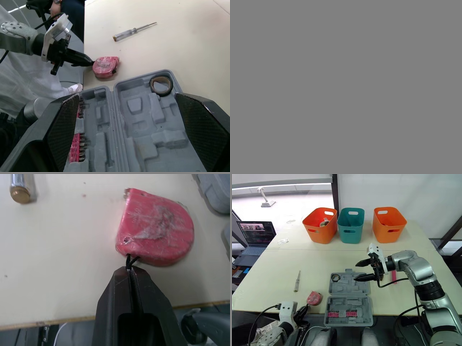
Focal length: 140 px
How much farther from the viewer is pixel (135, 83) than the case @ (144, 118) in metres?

approximately 0.041 m

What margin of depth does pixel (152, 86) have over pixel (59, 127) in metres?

approximately 0.208 m

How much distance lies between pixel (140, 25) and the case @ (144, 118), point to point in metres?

approximately 0.292 m

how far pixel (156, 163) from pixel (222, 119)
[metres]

approximately 0.175 m

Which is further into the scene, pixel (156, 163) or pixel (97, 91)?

pixel (97, 91)

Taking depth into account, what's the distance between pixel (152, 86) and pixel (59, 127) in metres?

approximately 0.231 m

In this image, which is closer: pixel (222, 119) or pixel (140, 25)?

pixel (222, 119)

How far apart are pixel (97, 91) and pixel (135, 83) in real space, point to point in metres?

approximately 0.080 m

